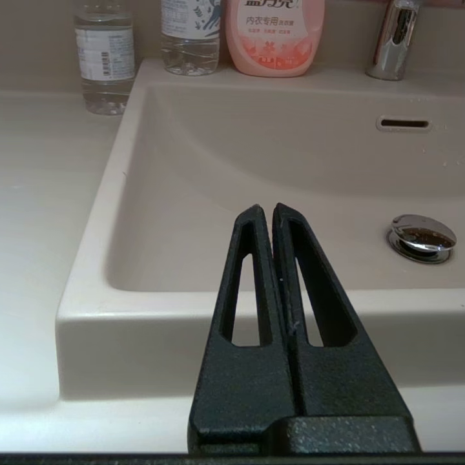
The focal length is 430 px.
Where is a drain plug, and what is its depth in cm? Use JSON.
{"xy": [422, 237], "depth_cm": 42.2}
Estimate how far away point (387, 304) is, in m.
0.19
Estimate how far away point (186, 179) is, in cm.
40.5
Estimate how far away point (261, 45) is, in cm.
45.8
